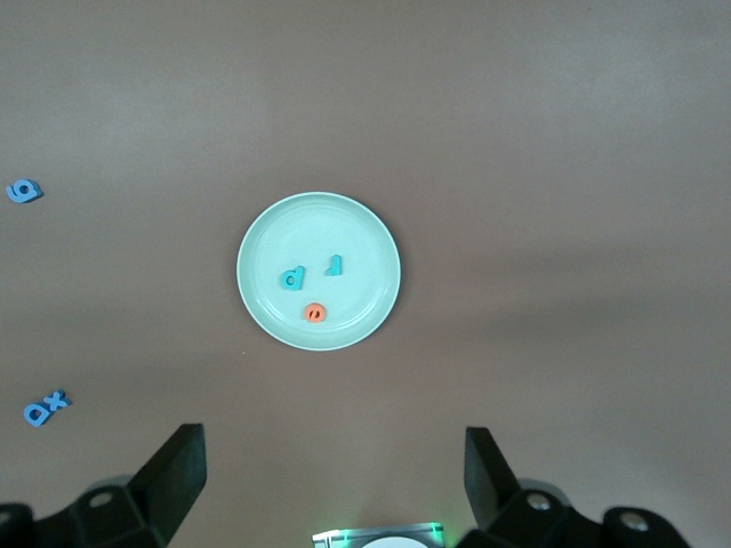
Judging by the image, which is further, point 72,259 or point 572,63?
point 72,259

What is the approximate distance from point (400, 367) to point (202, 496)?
1.154ft

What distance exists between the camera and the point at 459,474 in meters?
0.64

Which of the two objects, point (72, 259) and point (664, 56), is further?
point (72, 259)

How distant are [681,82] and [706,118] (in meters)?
0.06

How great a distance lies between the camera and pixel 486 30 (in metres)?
0.50

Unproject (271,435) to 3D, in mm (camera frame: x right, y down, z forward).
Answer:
(-137, 225, 620)

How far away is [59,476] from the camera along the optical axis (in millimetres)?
630

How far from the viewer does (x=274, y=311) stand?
56.6 cm

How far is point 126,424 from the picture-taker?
61.2 centimetres

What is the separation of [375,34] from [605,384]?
54.5 centimetres

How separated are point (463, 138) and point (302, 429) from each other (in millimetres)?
442

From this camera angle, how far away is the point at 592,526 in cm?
10.2

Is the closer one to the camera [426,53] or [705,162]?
[426,53]

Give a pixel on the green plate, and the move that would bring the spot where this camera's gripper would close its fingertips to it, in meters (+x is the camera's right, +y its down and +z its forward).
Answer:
(263, 233), offset (-0.118, -0.112, 0.377)

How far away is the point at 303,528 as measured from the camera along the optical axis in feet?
2.16

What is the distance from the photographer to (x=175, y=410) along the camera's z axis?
0.61m

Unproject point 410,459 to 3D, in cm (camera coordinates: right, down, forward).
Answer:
(6.1, 26.4, 63.3)
